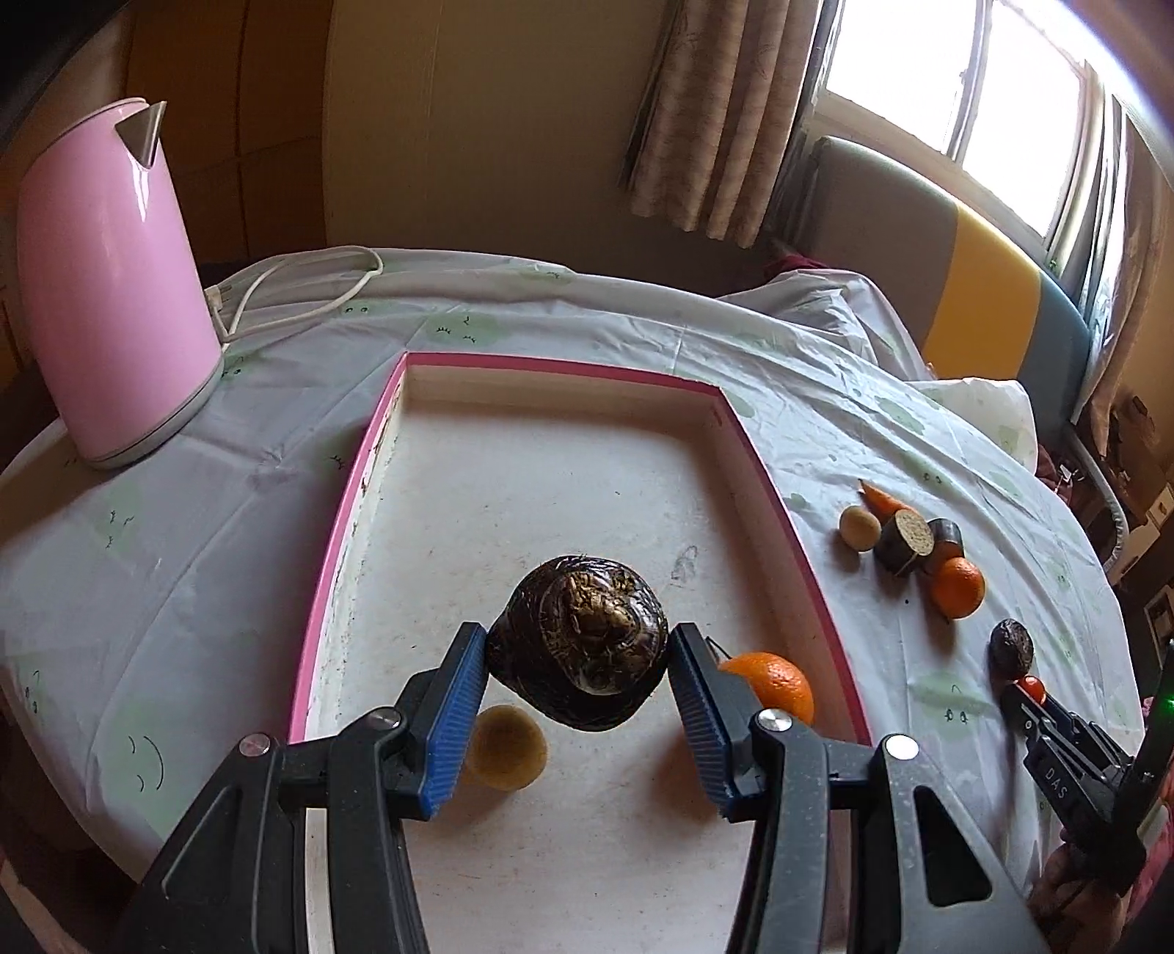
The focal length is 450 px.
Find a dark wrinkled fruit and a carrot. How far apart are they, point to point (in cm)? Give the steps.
Dark wrinkled fruit: pixel (580, 641), depth ~ 10.6 cm
Carrot: pixel (881, 500), depth ~ 26.1 cm
Gap across the image ~ 21.3 cm
Depth gap = 26.1 - 10.6 = 15.5 cm
Straight-line distance = sqrt(gap across the image**2 + depth gap**2) = sqrt(21.3**2 + 15.5**2) = 26.3 cm
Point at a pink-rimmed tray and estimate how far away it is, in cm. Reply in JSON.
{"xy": [757, 474], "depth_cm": 21.8}
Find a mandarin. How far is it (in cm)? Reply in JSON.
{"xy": [771, 683], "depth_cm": 12.7}
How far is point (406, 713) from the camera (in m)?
0.08
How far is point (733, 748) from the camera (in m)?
0.07
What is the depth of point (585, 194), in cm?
100.2
